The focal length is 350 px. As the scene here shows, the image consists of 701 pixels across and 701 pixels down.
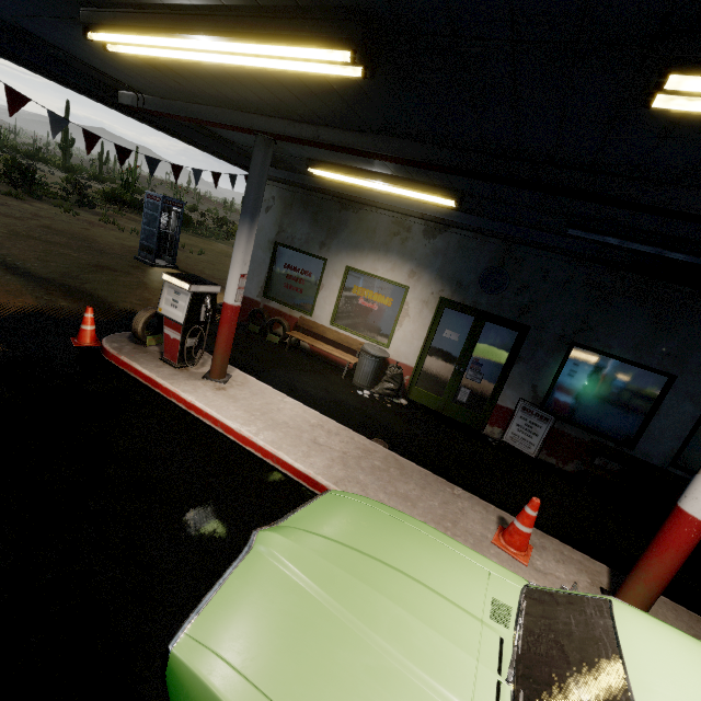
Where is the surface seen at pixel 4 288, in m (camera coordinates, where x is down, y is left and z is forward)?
(-1.34, 7.50, 7.61)

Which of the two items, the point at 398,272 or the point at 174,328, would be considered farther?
the point at 398,272

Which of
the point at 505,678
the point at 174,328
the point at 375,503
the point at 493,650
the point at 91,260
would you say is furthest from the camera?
the point at 91,260

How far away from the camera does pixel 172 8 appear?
273cm

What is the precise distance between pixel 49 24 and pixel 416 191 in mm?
5019

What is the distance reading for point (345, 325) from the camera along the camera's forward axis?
9062mm

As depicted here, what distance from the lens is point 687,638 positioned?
81.4 inches

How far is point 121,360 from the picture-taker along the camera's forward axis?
5891 millimetres

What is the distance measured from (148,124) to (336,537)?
771 centimetres

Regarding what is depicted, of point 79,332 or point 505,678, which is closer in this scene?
point 505,678

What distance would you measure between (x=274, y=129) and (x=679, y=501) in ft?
20.7

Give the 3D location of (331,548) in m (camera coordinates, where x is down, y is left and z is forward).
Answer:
(1.42, 0.14, 2.52)

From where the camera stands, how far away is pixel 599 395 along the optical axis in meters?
6.84

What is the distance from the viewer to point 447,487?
5043mm

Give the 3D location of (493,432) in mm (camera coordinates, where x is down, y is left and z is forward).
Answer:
(1802, -3157, 7742)

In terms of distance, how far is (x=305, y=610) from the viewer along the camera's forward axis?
2061 mm

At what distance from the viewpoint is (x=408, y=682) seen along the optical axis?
5.99 ft

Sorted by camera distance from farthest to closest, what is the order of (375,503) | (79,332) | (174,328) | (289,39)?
(79,332), (174,328), (375,503), (289,39)

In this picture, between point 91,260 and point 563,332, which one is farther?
point 91,260

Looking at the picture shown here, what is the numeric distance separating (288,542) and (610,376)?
6925mm

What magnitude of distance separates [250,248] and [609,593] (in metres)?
6.46

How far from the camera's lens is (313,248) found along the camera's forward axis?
9.12 m

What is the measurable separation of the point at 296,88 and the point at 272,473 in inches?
173
